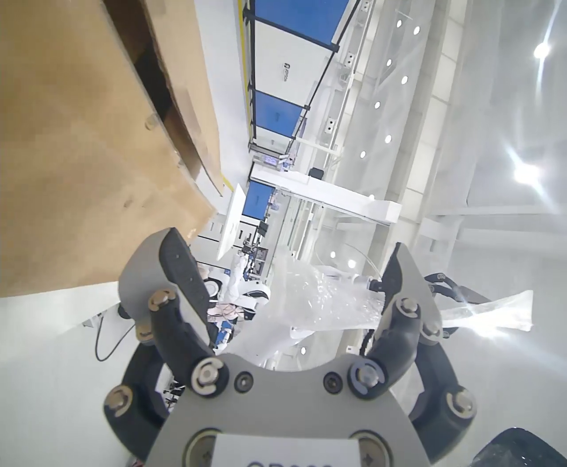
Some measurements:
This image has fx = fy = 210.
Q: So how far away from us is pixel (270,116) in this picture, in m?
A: 4.427 metres
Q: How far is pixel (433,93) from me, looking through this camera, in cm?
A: 759.9 centimetres
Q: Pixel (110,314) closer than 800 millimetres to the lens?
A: no
